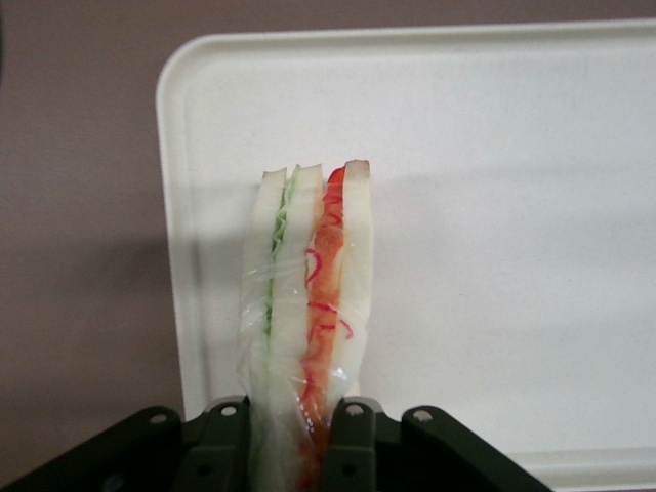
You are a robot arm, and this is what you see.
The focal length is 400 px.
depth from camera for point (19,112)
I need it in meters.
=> 0.219 meters.
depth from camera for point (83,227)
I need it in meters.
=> 0.227 meters.
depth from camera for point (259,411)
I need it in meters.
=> 0.114 meters.
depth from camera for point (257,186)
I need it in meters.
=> 0.223 meters.
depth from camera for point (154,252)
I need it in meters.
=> 0.230 meters.
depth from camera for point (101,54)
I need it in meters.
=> 0.216 meters.
